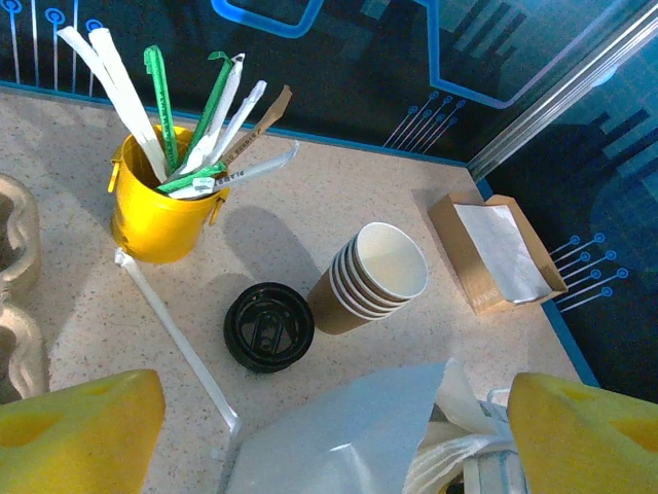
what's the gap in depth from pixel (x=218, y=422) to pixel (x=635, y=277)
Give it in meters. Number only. 0.308
